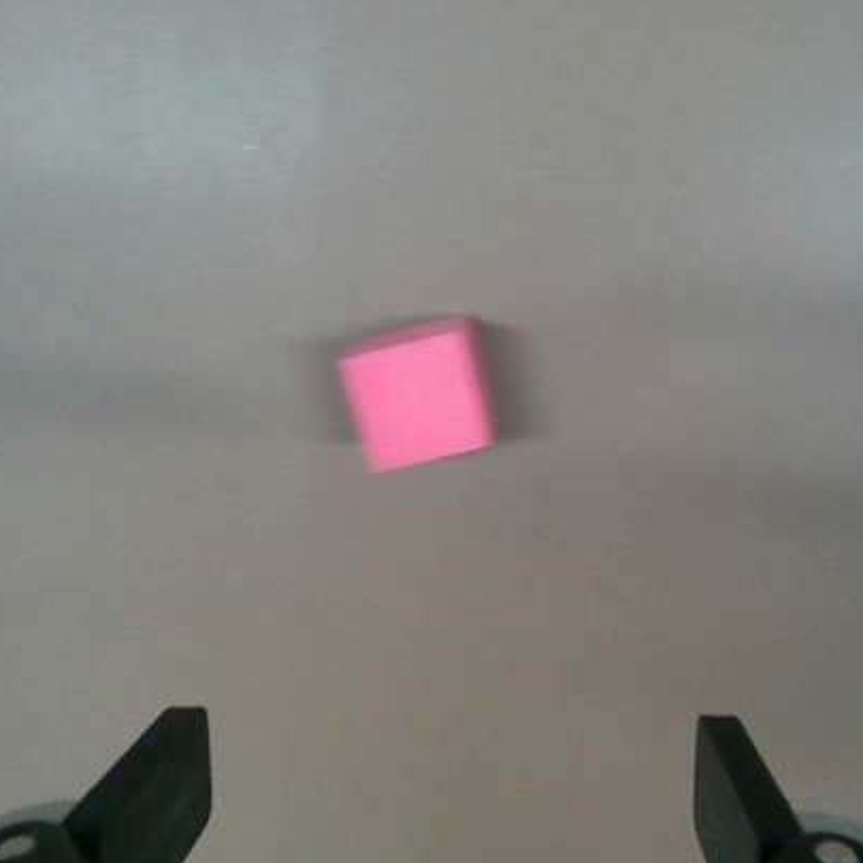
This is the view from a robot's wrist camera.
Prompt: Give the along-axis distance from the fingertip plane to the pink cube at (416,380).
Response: 23.9 centimetres

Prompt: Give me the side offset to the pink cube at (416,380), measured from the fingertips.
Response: 3.3 centimetres to the left

